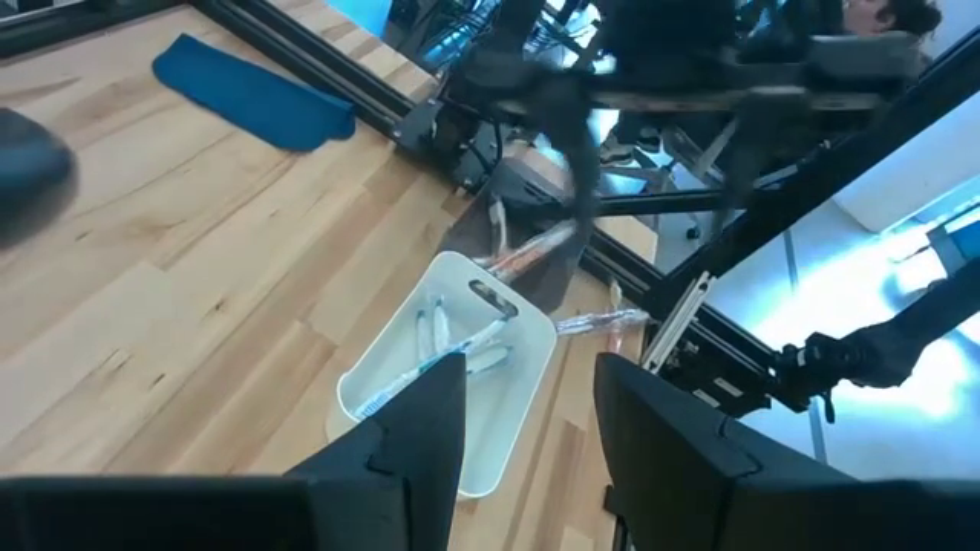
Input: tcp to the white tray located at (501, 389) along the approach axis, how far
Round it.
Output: 0.33 metres.
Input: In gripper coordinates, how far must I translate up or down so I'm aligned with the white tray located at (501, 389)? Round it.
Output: Down by 0.22 metres.
